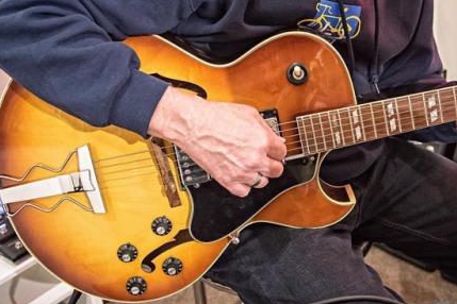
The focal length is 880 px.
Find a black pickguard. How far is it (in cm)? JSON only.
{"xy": [237, 208], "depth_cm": 122.4}
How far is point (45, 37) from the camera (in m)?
1.093
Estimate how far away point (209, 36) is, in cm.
121.8
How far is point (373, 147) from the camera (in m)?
1.383
